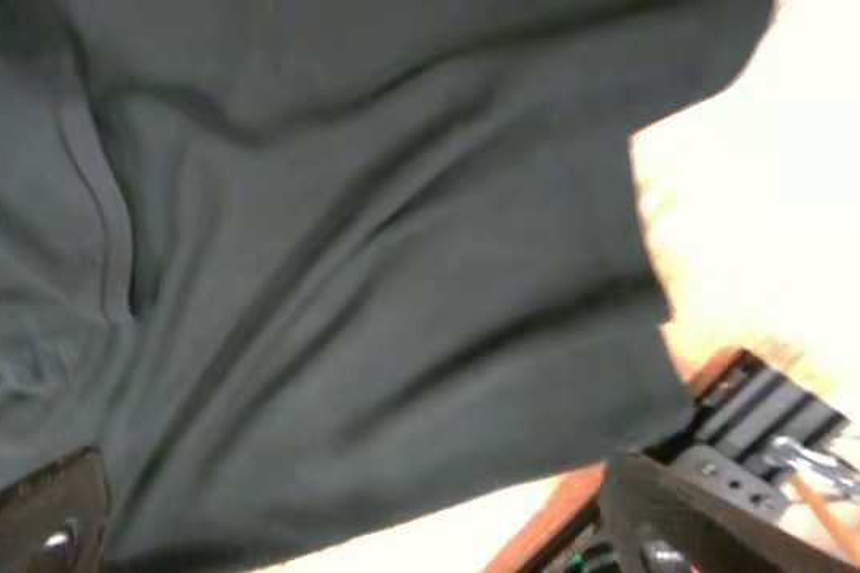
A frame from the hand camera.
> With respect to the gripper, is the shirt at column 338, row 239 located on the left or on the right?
left
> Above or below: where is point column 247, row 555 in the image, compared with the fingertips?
below
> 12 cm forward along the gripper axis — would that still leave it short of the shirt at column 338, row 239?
yes
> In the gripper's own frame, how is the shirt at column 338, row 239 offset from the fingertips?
left 1.6 cm / down 2.0 cm / forward 18.6 cm
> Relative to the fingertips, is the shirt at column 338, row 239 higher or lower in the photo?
higher
